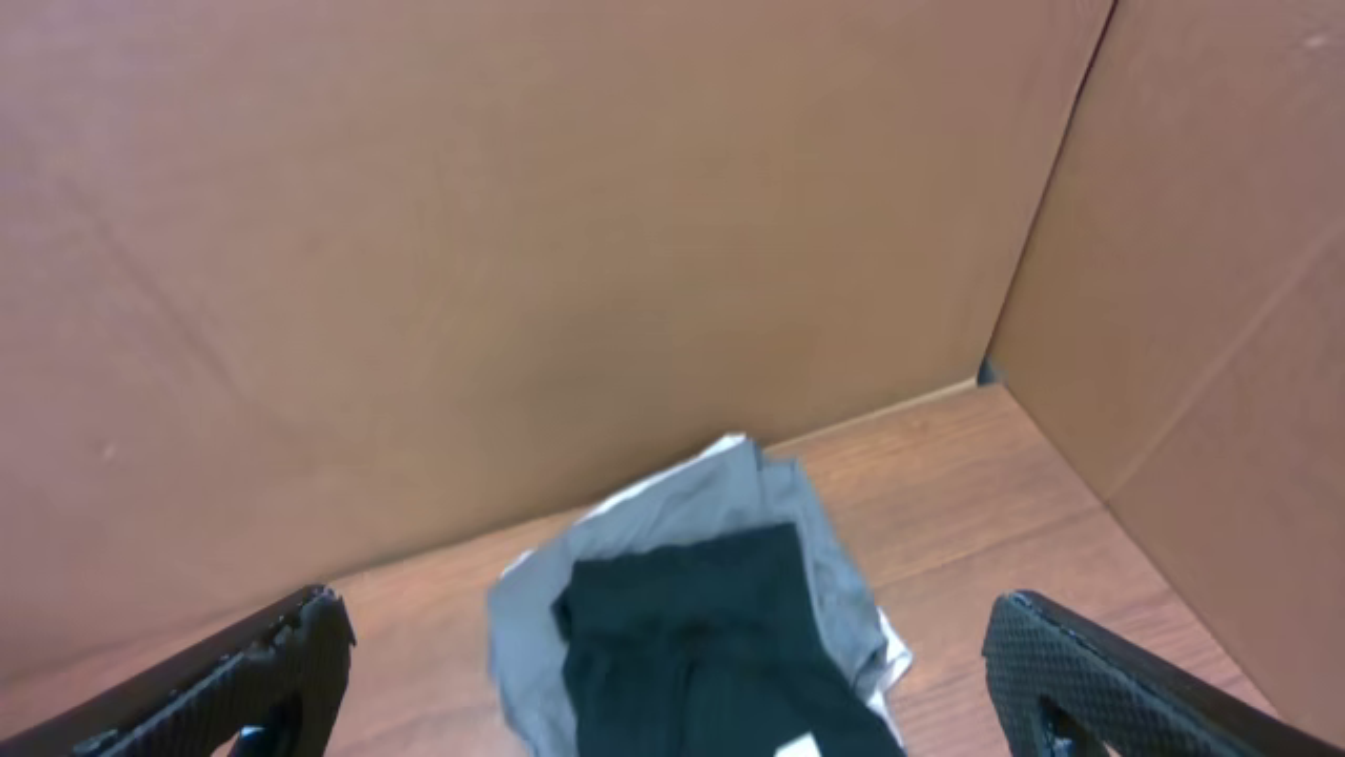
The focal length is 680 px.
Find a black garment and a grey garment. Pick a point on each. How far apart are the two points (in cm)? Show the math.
Black garment: pixel (702, 676), depth: about 47.0 cm
Grey garment: pixel (736, 493), depth: about 55.9 cm
Difference across the image: about 11.6 cm
Depth difference = 55.9 - 47.0 = 8.9 cm
Distance = sqrt(difference across the image^2 + depth difference^2) = sqrt(11.6^2 + 8.9^2) = 14.6 cm
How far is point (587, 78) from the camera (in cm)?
39.0
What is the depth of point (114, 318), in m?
0.407
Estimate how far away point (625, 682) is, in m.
0.473
